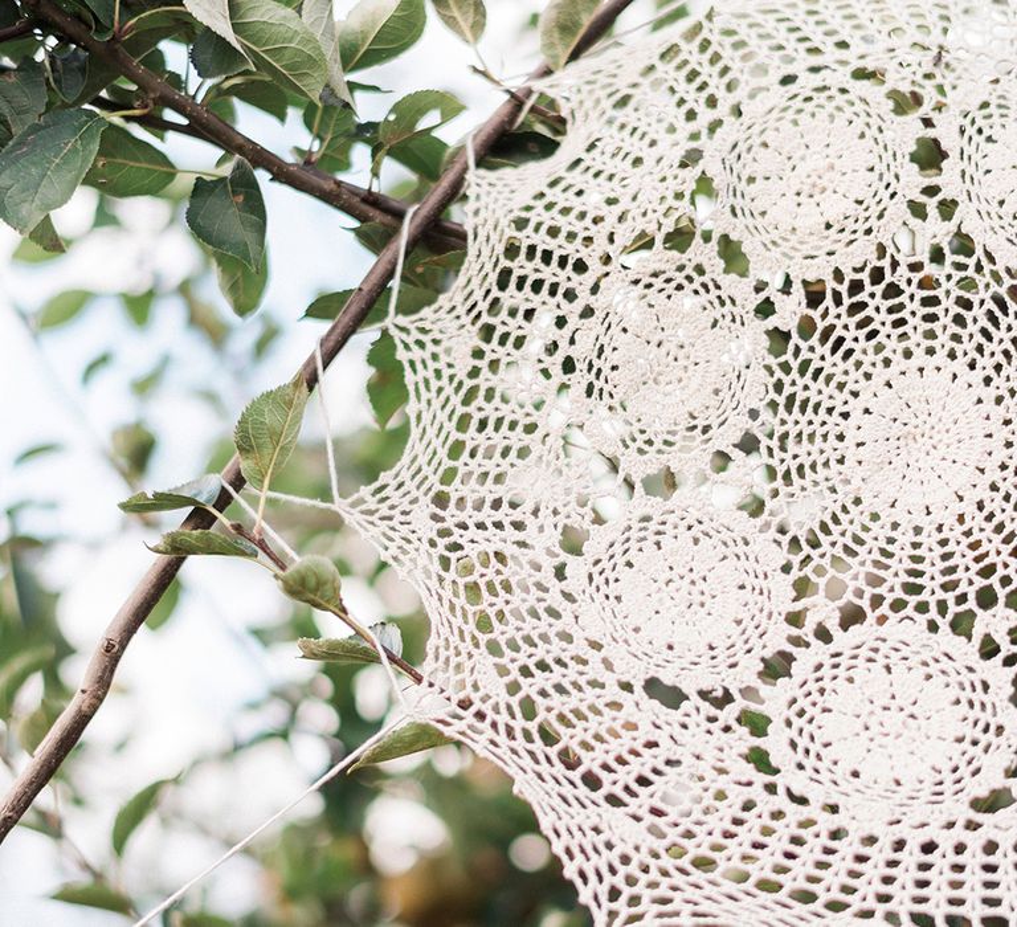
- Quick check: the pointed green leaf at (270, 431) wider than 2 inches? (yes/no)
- No.
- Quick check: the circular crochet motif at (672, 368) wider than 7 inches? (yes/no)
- No.
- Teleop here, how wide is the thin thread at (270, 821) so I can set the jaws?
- 0.1 inches, roughly.
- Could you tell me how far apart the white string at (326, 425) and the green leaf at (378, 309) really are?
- 5.8 inches or so.
